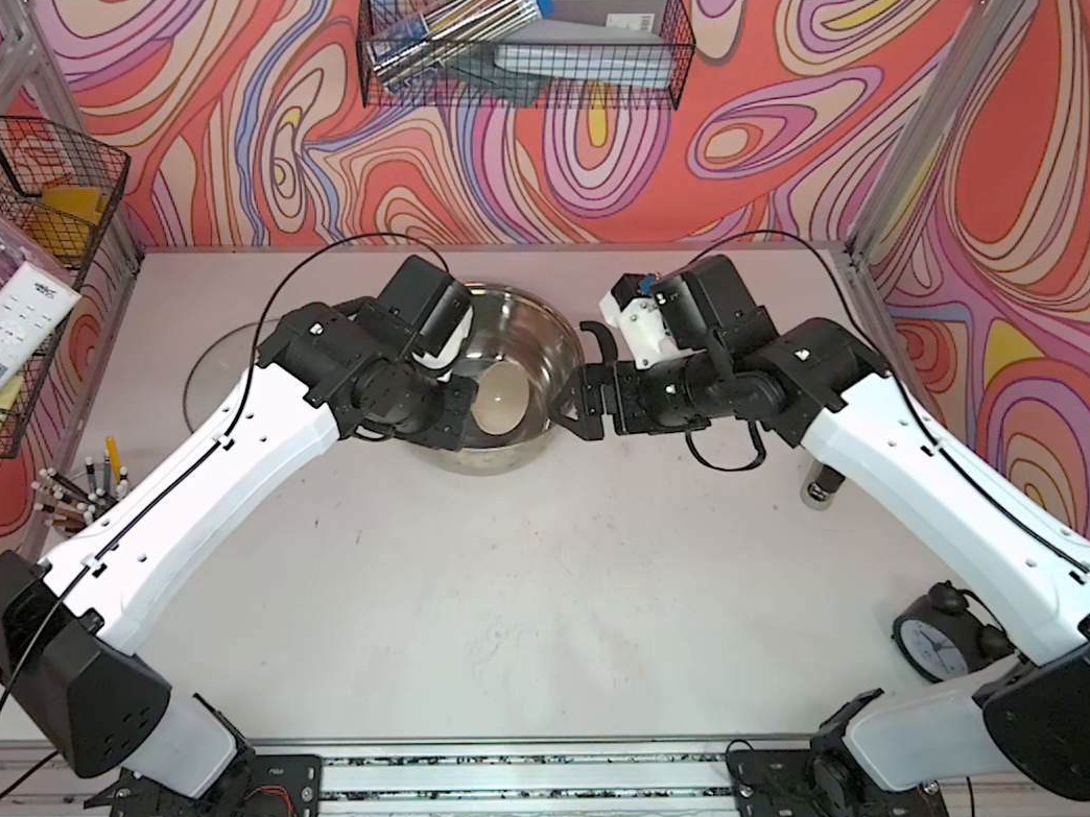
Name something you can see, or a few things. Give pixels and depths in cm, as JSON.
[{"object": "grey white box in basket", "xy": [614, 34], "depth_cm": 90.0}, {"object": "white remote control", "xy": [20, 316], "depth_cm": 69.3}, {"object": "yellow object in basket", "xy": [64, 216], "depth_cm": 79.2}]
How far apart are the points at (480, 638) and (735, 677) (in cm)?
27.6
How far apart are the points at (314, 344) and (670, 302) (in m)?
0.278
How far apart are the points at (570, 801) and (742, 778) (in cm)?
17.0
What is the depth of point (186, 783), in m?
0.604
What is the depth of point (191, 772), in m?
0.604
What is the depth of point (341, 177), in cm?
116.2
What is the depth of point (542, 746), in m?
0.795
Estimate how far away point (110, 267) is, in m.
1.215
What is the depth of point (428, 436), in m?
0.660
